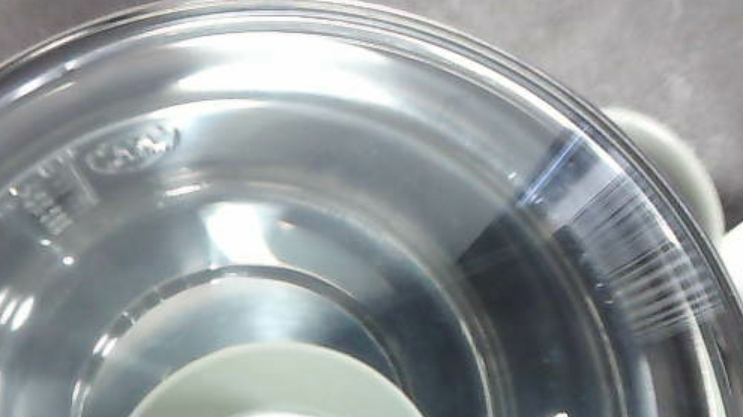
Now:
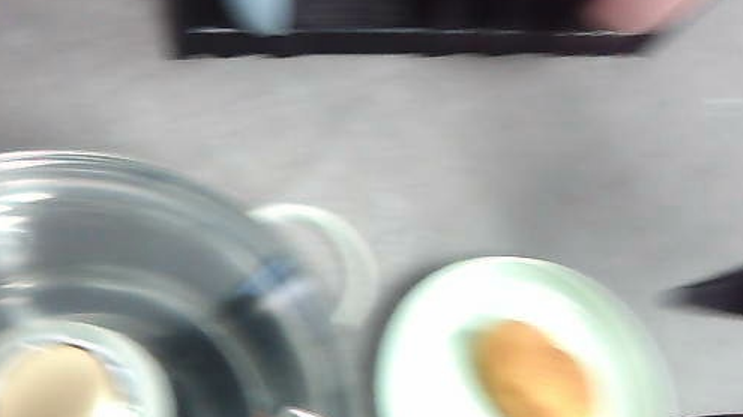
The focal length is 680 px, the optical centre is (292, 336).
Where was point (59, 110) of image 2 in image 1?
out of view
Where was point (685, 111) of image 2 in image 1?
out of view
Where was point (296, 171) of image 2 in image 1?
[565, 30]
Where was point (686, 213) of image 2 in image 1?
out of view
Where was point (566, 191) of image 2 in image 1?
out of view
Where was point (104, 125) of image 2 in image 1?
out of view
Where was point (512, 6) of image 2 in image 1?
out of view
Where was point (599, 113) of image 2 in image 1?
out of view
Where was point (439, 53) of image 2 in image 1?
out of view
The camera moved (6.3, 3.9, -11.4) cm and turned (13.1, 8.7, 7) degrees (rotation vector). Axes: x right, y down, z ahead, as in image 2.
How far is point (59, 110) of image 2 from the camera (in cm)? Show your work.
Same point in image 1: out of view, so can't triangulate
Depth: about 46.3 cm
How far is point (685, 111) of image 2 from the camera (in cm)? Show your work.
Same point in image 1: out of view, so can't triangulate
Depth: about 60.2 cm
